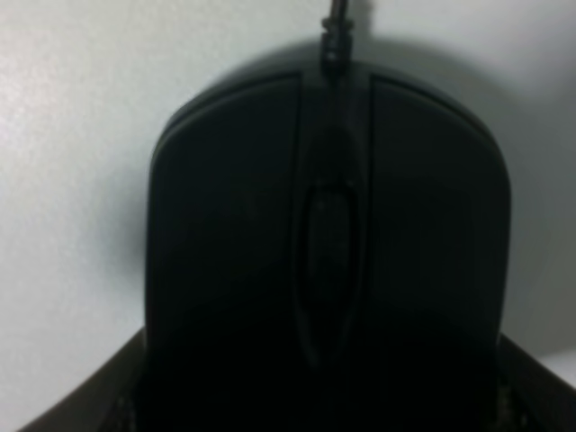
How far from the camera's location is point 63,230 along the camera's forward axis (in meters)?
0.115

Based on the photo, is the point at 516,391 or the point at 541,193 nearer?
the point at 516,391

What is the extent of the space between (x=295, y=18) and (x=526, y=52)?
1.68 inches

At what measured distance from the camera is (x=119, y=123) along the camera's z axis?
0.345 ft

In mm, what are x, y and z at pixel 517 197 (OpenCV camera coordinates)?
(46, -4, 113)

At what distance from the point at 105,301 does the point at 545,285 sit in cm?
9.7

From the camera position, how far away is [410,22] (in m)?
0.099

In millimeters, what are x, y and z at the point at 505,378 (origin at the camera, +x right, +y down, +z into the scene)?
(37, 28, 95)

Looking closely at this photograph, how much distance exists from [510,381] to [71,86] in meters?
0.094

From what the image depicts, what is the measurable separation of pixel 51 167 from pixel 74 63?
2.1 cm

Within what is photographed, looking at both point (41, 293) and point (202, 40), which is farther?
point (41, 293)

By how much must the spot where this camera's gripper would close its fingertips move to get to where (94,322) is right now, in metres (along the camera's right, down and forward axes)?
(-0.047, -0.006, 0.005)

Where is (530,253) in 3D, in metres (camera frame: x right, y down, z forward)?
(0.051, 0.008, 0.118)

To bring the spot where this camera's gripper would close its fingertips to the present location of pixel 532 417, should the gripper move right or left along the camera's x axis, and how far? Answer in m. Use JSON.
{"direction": "right", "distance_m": 0.036}

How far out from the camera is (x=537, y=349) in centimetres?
12.8

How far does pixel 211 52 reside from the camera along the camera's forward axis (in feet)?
0.327

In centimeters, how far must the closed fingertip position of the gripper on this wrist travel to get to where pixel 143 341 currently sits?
3.4

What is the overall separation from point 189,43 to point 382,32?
0.114 feet

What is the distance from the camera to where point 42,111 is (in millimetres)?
104

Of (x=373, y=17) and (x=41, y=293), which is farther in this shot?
(x=41, y=293)

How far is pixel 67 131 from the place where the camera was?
0.347ft

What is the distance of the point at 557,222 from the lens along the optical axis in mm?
114

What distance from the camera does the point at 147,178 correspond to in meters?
0.110
